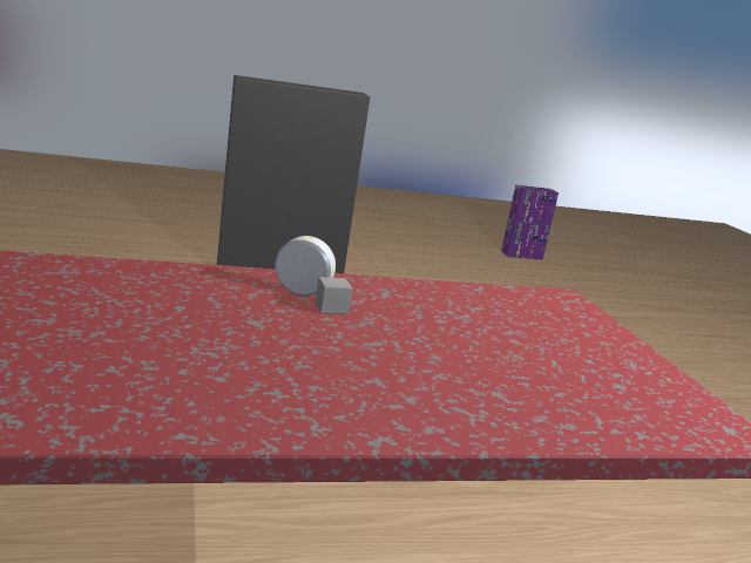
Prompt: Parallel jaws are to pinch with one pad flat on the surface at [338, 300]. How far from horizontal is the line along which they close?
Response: 0 degrees

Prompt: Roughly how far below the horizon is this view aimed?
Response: 19 degrees

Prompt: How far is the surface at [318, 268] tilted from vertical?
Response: 0 degrees

